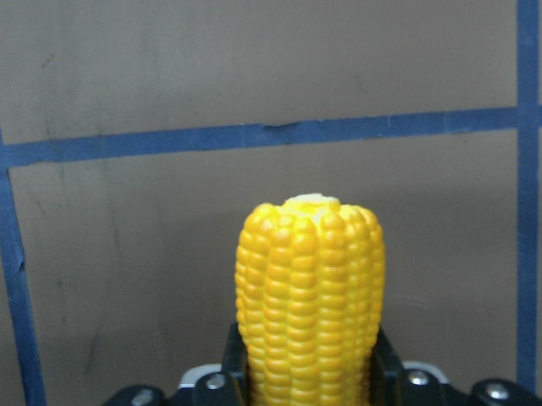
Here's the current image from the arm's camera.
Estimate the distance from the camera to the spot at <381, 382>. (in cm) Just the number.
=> 12.3
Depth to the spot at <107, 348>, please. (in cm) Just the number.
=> 18.6
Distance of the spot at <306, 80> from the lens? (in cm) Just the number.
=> 17.3
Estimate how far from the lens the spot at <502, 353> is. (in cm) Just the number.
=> 18.9
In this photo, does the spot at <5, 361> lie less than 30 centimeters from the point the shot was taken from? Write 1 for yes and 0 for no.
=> 1
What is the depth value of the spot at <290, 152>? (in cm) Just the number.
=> 17.6
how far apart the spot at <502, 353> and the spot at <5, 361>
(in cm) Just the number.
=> 23.9
